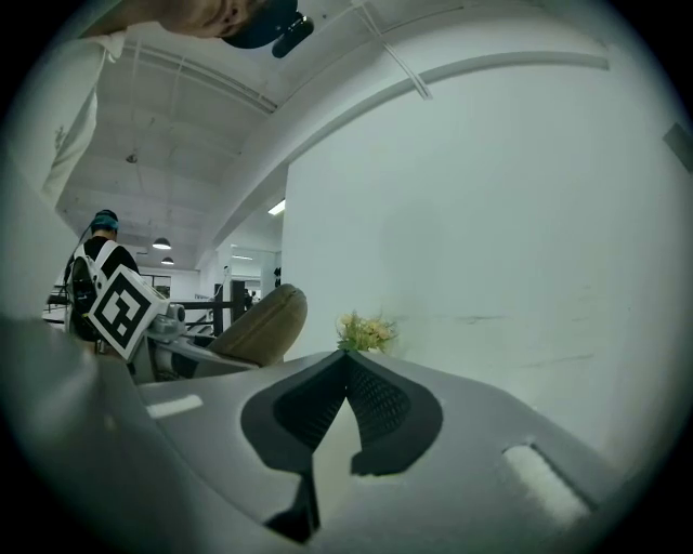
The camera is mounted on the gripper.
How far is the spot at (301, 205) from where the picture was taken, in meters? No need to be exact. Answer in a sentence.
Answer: Seen from the camera, the spot at (301, 205) lies at a depth of 0.92 meters.
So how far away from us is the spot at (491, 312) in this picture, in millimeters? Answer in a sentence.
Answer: The range from the camera to the spot at (491, 312) is 358 millimeters.
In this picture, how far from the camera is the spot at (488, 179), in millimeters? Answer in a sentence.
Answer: From the lens, the spot at (488, 179) is about 369 millimeters away.
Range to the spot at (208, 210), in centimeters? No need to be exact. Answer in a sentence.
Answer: The camera is separated from the spot at (208, 210) by 375 centimeters.
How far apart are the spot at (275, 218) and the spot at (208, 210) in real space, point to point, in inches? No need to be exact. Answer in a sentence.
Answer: The direct distance between the spot at (275, 218) and the spot at (208, 210) works out to 84 inches.
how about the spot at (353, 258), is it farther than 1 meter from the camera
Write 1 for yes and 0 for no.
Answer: 0
